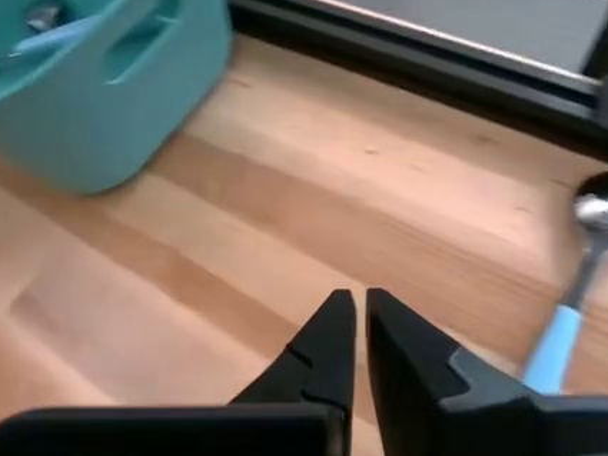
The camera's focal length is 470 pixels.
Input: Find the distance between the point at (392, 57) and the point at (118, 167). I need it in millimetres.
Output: 135mm.
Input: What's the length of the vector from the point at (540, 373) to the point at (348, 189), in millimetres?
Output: 103mm.
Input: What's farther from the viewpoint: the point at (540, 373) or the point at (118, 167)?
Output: The point at (118, 167).
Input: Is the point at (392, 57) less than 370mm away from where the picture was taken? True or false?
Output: True.
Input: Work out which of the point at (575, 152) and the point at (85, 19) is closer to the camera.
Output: The point at (575, 152).
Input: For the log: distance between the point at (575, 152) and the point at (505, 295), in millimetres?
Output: 74mm.
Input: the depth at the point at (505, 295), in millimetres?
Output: 173mm.
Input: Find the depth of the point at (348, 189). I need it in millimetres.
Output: 205mm.
